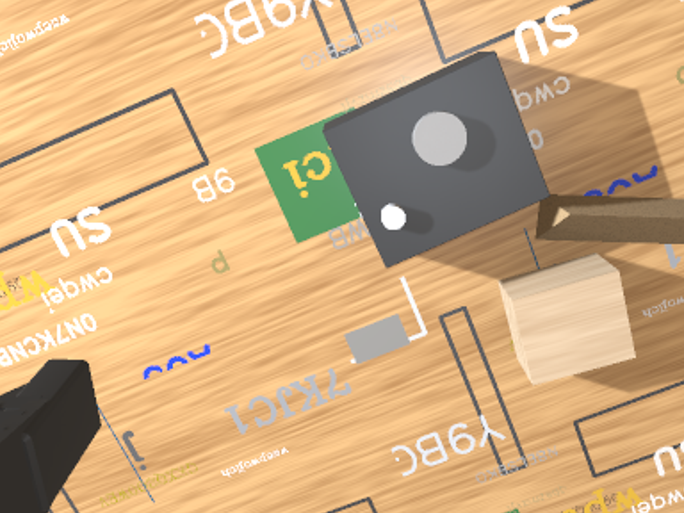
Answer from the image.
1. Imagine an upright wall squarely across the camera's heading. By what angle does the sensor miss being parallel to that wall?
approx. 73 deg
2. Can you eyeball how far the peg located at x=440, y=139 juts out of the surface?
approx. 0.7cm
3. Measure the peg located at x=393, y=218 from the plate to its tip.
approx. 0.7cm
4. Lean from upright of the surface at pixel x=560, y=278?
approx. 2 deg
